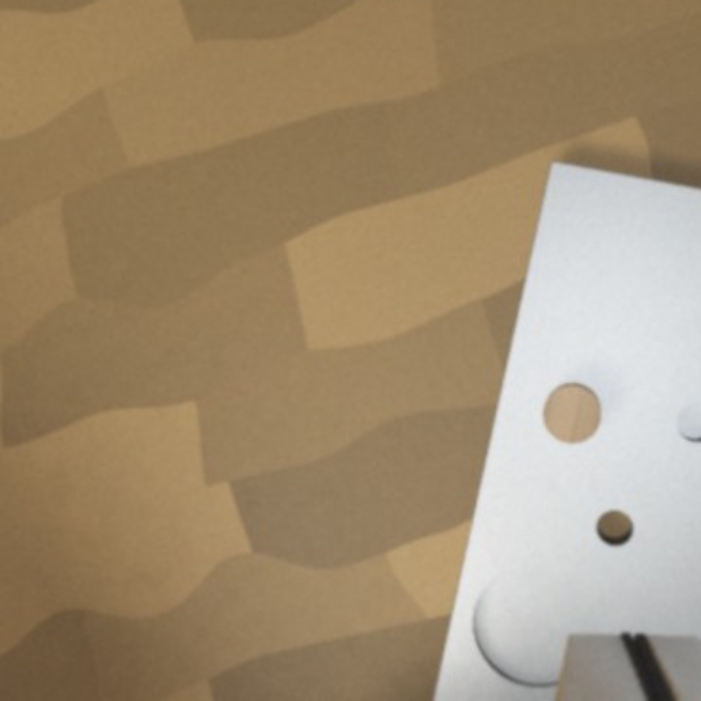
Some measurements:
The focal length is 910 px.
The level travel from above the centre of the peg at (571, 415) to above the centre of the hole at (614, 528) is 3.4cm.
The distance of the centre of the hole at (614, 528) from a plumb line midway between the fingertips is 1.8cm.
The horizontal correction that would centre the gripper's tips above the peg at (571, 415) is 1.7cm.
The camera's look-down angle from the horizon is 75°.
